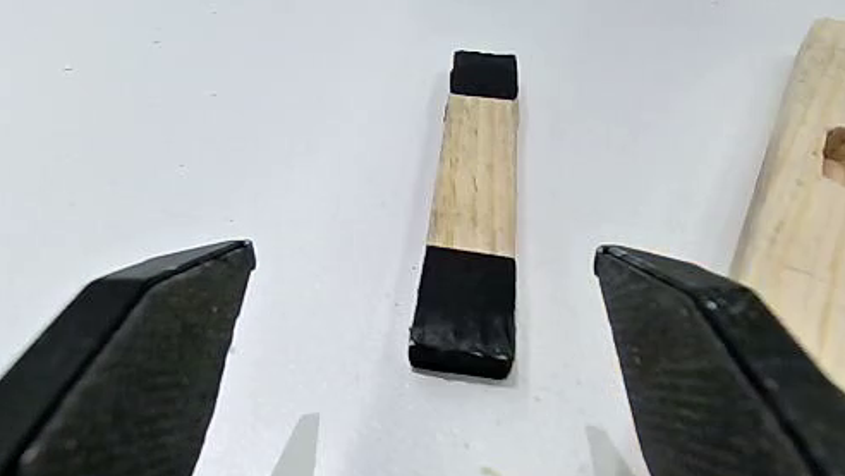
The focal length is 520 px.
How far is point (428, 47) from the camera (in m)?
0.243
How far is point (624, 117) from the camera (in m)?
0.210
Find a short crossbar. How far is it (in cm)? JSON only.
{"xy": [474, 217], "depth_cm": 15.9}
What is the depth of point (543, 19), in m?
0.261
